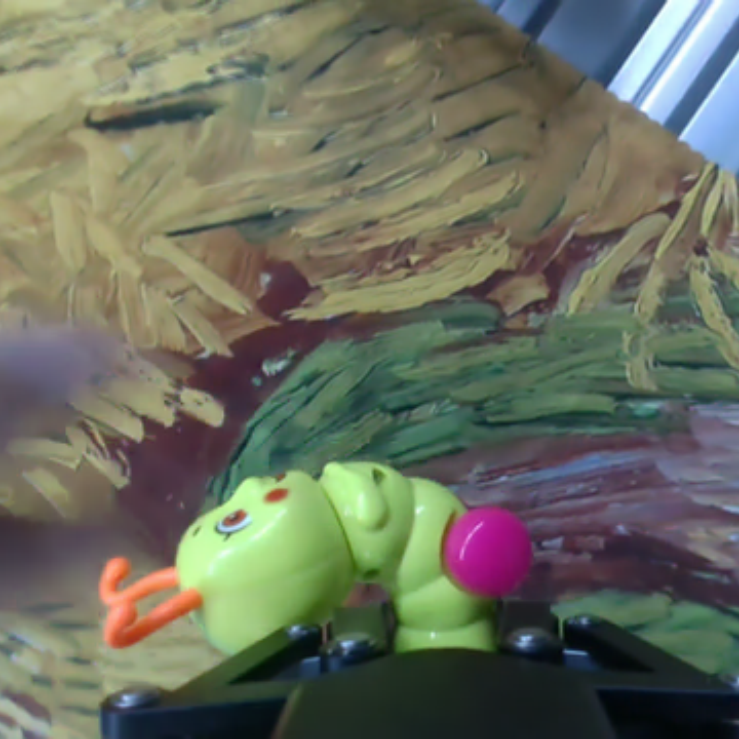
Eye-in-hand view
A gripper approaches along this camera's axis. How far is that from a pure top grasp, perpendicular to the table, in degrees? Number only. 8
